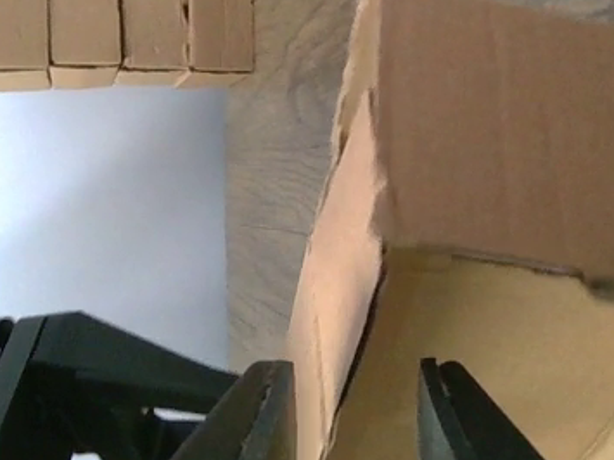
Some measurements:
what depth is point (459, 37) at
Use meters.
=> 0.101 m
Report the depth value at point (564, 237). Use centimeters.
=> 8.8 cm
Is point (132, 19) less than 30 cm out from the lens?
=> no
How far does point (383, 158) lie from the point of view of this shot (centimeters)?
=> 8.9 cm
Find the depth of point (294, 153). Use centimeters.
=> 46.6 cm
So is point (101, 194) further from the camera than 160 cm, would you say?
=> no
